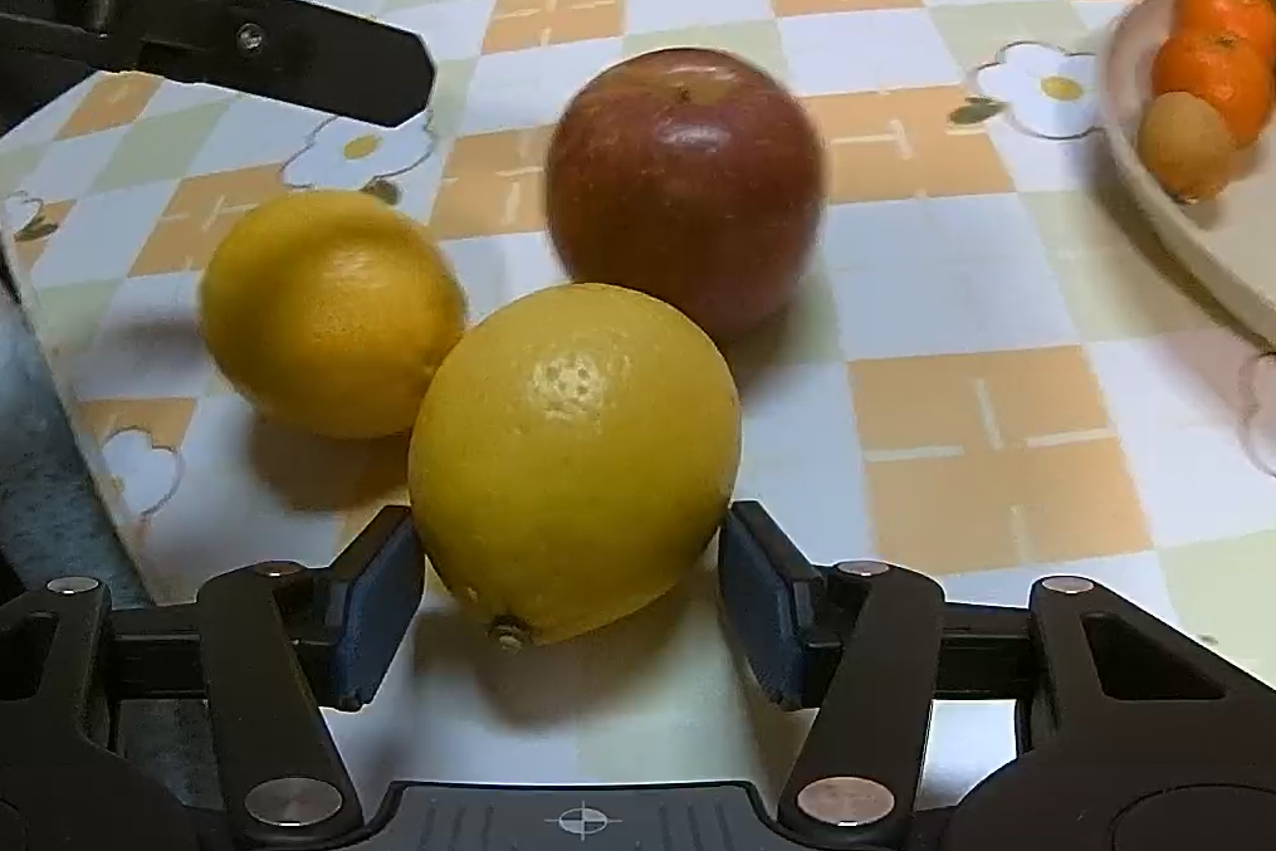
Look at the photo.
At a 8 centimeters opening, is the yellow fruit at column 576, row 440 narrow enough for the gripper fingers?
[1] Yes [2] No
[1]
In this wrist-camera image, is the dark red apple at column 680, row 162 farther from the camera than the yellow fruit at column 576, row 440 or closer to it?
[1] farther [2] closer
[1]
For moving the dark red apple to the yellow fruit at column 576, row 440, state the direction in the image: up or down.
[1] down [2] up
[1]
